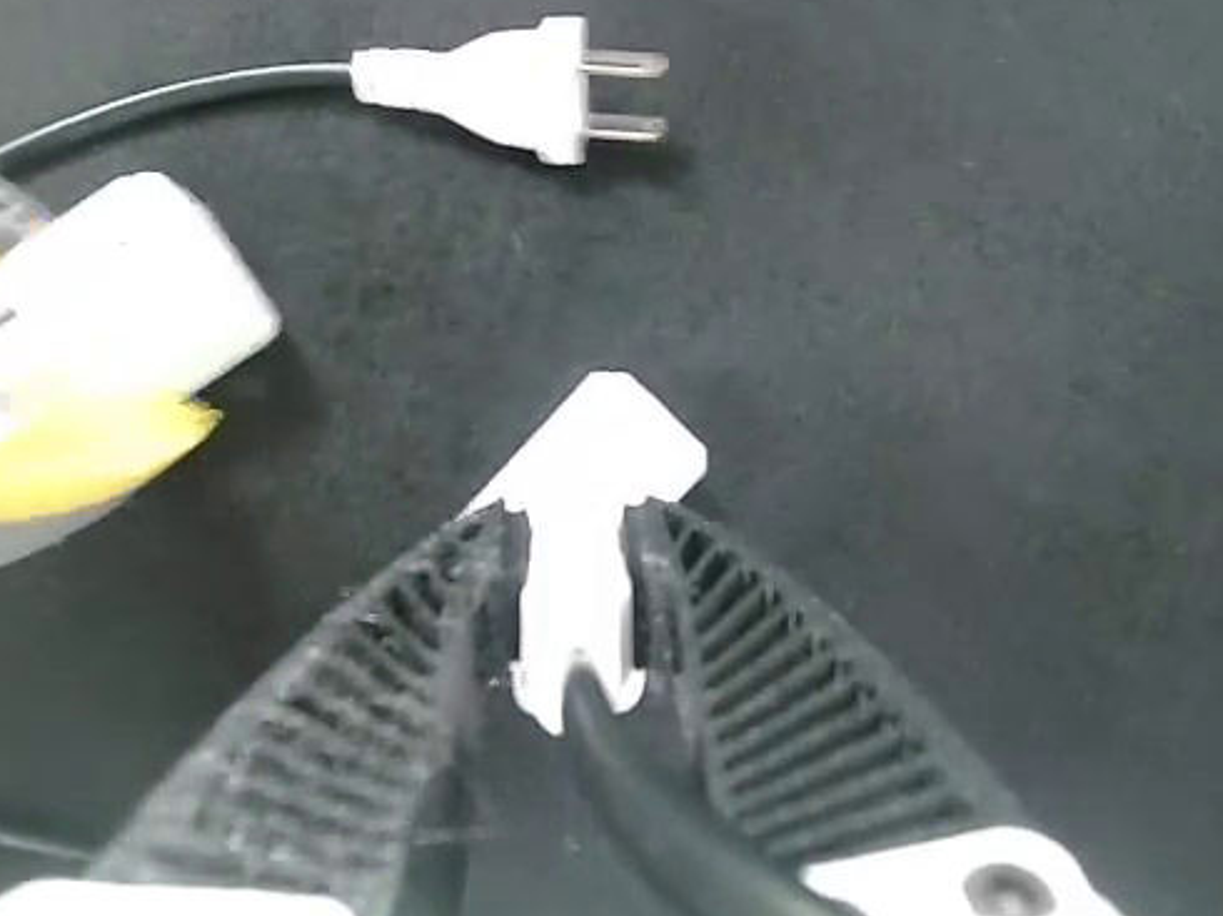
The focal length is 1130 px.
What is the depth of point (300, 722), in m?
0.093
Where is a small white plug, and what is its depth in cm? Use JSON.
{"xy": [515, 88], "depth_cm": 19.9}
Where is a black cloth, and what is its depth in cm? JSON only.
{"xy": [1032, 263], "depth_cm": 20.8}
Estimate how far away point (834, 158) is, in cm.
21.0
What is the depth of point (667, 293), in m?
0.202
